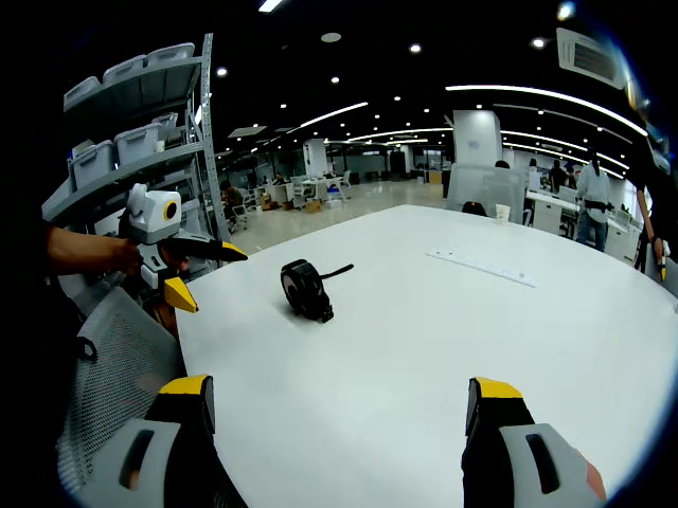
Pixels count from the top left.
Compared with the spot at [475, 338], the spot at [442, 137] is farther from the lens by 174.1 in.
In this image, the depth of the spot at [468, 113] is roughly 125.6 in.
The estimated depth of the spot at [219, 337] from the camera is 13.1 in.
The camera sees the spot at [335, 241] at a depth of 27.2 in.
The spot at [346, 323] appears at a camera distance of 13.5 in.
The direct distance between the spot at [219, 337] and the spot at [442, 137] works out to 249.2 in.
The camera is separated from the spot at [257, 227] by 162.2 in.
